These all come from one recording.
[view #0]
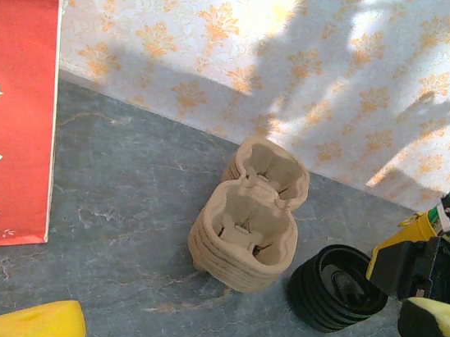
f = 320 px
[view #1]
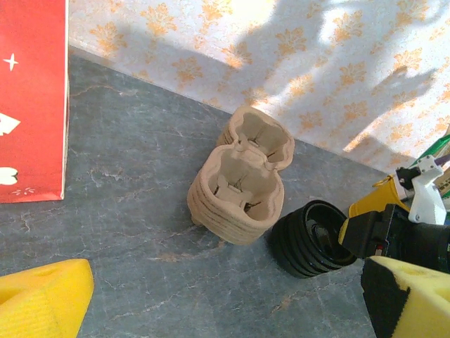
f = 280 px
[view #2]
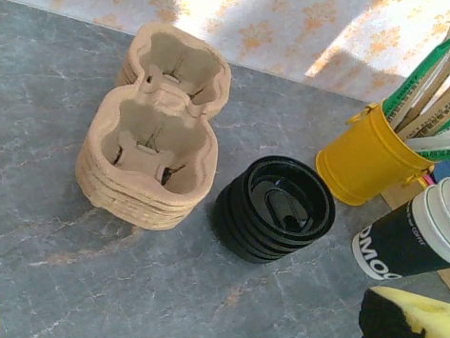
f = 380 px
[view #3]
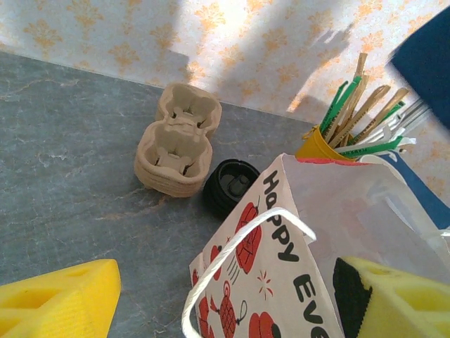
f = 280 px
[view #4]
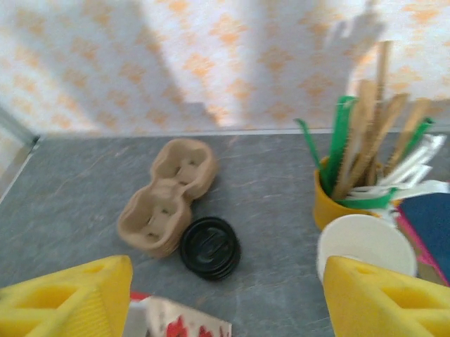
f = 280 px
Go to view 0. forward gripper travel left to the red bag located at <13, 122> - 132 mm.
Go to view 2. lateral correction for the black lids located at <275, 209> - Right 93 mm.
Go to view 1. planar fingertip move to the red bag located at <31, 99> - Left 140 mm / up 32 mm.
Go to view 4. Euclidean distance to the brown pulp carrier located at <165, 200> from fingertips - 394 mm.
